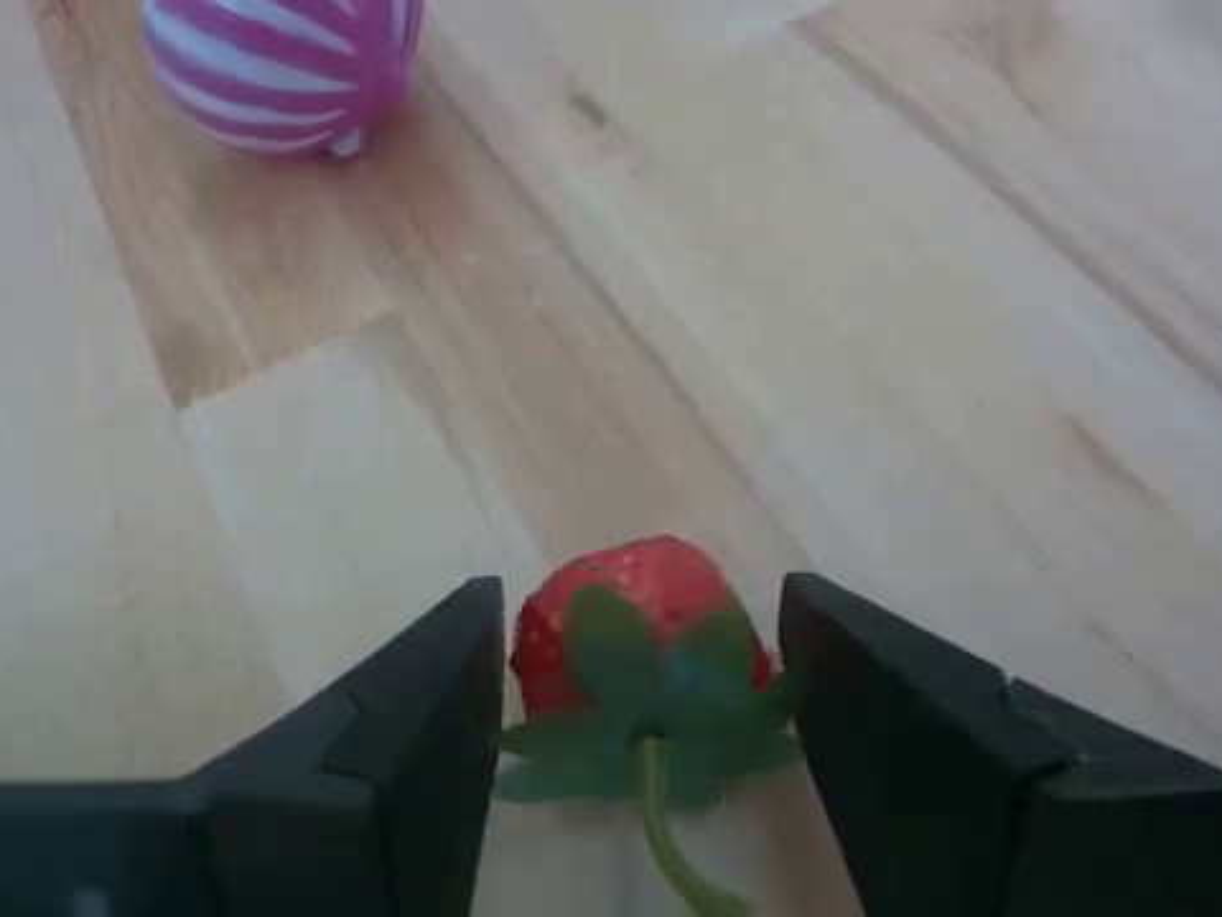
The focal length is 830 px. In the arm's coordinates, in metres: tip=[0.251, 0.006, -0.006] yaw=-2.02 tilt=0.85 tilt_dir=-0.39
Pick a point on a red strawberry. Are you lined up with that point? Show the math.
Red strawberry: pixel (655, 569)
Spot straight below the gripper: (645, 606)
Error right in the image ≈ 0.002 m
Error up in the image ≈ 0.003 m
Image right, in the arm's axes = (cos(yaw), sin(yaw)) = (cos(-2.02), sin(-2.02)) = (-0.434, -0.901)
Image up, in the arm's axes = (-sin(yaw), cos(yaw)) = (0.901, -0.434)
Move = error right * image right + error up * image up = 0.002 * (-0.434, -0.901) + 0.003 * (0.901, -0.434) = (0.002, -0.003) m
Goal = tip + move = (0.251, 0.006) + (0.002, -0.003) = (0.253, 0.003) m
Distance to move = sqrt(0.002^2 + (-0.003)^2) = 0.004 m
Lined up (within 0.02 m)? 0.004 < 0.02, so yes
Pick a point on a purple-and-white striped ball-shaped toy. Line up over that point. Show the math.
Purple-and-white striped ball-shaped toy: pixel (283, 72)
Spot straight below the gripper: (645, 606)
Error right in the image ≈ -0.061 m
Error up in the image ≈ 0.097 m
Image right, in the arm's axes = (cos(yaw), sin(yaw)) = (cos(-2.02), sin(-2.02)) = (-0.434, -0.901)
Image up, in the arm's axes = (-sin(yaw), cos(yaw)) = (0.901, -0.434)
Move = error right * image right + error up * image up = -0.061 * (-0.434, -0.901) + 0.097 * (0.901, -0.434) = (0.114, 0.013) m
Goal = tip + move = (0.251, 0.006) + (0.114, 0.013) = (0.365, 0.019) m
Distance to move = sqrt(0.114^2 + 0.013^2) = 0.115 m
Lined up before the move (within 0.02 m)? 0.115 >= 0.02, so no
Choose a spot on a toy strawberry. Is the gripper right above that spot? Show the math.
Toy strawberry: pixel (655, 699)
Spot straight below the gripper: (645, 606)
Error right in the image ≈ 0.001 m
Error up in the image ≈ -0.013 m
Image right, in the arm's axes = (cos(yaw), sin(yaw)) = (cos(-2.02), sin(-2.02)) = (-0.434, -0.901)
Image up, in the arm's axes = (-sin(yaw), cos(yaw)) = (0.901, -0.434)
Move = error right * image right + error up * image up = 0.001 * (-0.434, -0.901) + (-0.013) * (0.901, -0.434) = (-0.012, 0.005) m
Goal = tip + move = (0.251, 0.006) + (-0.012, 0.005) = (0.239, 0.011) m
Distance to move = sqrt((-0.012)^2 + 0.005^2) = 0.013 m
Lined up (within 0.02 m)? 0.013 < 0.02, so yes
